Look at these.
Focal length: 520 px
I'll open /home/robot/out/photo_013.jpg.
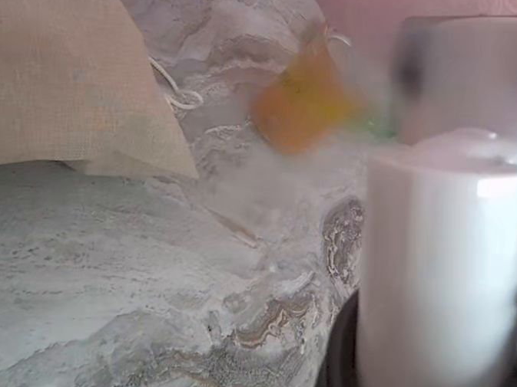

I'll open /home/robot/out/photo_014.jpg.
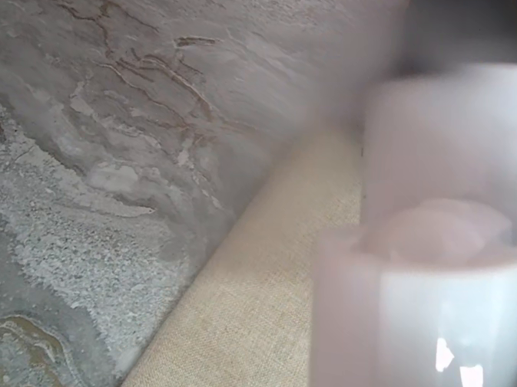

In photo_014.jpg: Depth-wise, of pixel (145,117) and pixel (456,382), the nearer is pixel (456,382).
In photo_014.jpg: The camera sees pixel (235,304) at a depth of 319 millimetres.
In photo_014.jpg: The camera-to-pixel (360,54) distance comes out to 371 millimetres.
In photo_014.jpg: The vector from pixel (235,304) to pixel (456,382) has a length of 264 millimetres.
